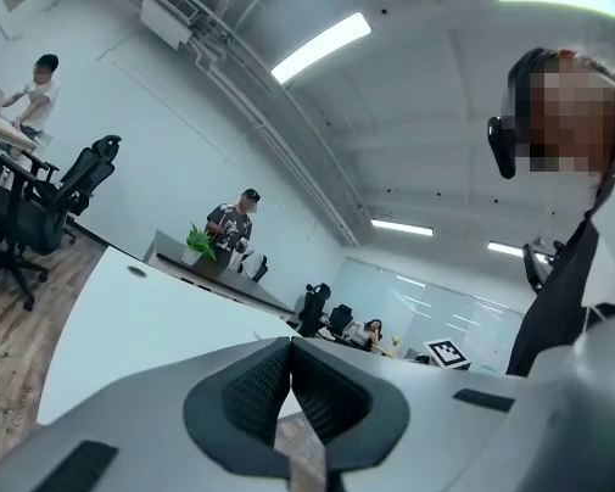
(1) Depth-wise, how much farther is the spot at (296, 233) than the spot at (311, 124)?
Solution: 1.71 m
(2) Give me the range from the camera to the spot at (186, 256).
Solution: 0.93 m
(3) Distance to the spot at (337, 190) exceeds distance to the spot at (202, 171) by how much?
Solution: 1.92 m
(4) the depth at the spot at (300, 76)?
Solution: 2.37 m
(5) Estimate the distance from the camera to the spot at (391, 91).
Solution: 2.17 m
